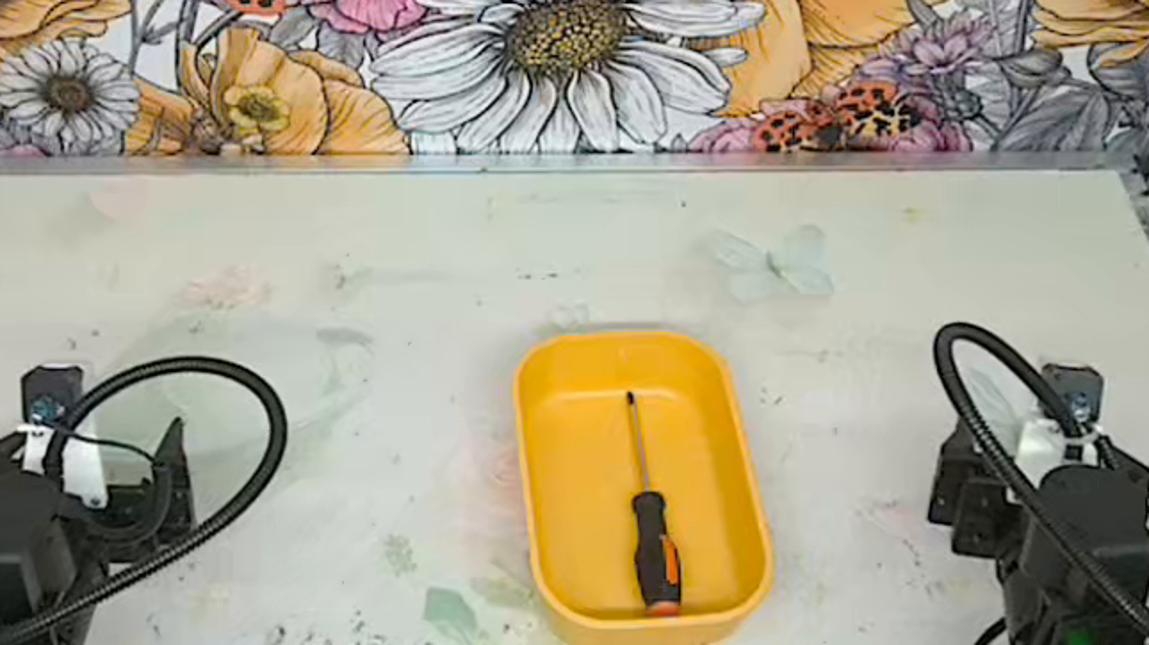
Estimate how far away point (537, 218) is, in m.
1.217
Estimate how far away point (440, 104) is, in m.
1.234
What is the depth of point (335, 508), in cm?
101.5
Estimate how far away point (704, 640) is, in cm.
94.2
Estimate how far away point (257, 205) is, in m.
1.223
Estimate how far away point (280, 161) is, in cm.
128.6
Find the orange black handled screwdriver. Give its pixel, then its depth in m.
(660, 572), 0.947 m
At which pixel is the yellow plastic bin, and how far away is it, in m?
(699, 432), 1.056 m
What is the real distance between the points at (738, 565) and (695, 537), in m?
0.036
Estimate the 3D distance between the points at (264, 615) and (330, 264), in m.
0.330
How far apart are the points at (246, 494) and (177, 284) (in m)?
0.457
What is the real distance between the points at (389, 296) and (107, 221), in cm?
27.1
